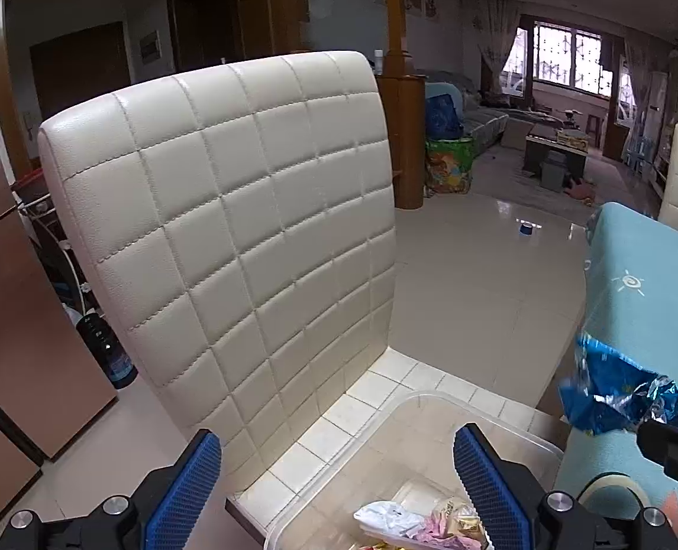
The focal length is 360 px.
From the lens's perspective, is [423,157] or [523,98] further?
[523,98]

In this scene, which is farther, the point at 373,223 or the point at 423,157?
the point at 423,157

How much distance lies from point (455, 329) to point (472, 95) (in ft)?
14.632

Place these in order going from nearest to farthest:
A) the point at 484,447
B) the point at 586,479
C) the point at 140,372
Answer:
the point at 484,447
the point at 586,479
the point at 140,372

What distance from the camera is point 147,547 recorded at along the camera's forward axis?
53 mm

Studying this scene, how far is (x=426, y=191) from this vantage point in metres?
2.461

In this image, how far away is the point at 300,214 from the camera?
388mm

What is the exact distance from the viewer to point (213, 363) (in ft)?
1.077

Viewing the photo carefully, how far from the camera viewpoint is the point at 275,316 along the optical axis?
39.4 cm

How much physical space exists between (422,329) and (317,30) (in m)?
2.154

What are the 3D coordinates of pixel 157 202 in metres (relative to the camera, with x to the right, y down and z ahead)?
(-0.140, -0.061, 0.257)

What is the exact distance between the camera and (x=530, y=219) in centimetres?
217.0

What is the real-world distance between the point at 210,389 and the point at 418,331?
1.107m

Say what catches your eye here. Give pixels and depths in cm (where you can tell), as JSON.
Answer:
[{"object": "clear plastic bin", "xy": [515, 440]}, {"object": "white quilted chair", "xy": [242, 227], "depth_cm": 33.4}]

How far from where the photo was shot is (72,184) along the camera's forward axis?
19.8 cm

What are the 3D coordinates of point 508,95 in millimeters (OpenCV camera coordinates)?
(2582, -2899, 4751)

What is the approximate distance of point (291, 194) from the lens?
37.3 cm

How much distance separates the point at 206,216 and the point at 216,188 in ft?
0.089
